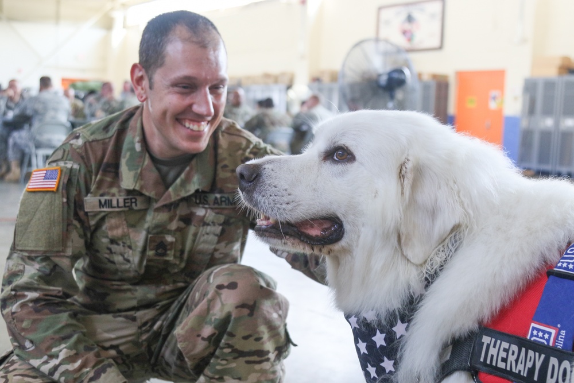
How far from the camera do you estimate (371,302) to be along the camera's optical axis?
60.8 inches

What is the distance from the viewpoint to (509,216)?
1.36 m

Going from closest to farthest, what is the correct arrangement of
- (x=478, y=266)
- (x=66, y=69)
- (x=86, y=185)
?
(x=478, y=266) → (x=86, y=185) → (x=66, y=69)

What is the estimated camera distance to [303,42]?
15.2m

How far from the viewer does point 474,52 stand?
1161 centimetres

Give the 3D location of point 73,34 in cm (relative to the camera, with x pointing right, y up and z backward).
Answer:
(-870, 640, -2172)

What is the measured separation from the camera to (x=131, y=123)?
2.06 metres

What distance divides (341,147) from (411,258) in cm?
40

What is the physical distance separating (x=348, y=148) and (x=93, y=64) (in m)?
23.1

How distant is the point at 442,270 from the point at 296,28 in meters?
14.9

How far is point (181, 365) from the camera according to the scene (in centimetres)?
187

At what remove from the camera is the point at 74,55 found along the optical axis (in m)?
21.8

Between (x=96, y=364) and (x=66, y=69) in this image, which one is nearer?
(x=96, y=364)

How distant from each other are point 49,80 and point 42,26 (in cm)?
1372

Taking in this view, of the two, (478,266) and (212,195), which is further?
(212,195)

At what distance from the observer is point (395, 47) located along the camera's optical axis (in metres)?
6.59

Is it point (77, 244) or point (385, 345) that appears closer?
point (385, 345)

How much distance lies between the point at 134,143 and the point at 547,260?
4.71ft

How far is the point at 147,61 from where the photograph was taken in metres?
2.00

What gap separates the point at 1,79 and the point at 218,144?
21.2m

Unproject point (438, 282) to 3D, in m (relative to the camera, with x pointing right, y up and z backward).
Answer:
(0.40, -0.24, -1.40)

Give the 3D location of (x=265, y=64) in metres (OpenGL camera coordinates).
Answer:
(-0.68, 4.03, -16.89)

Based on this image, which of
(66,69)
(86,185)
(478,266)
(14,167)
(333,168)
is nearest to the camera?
(478,266)
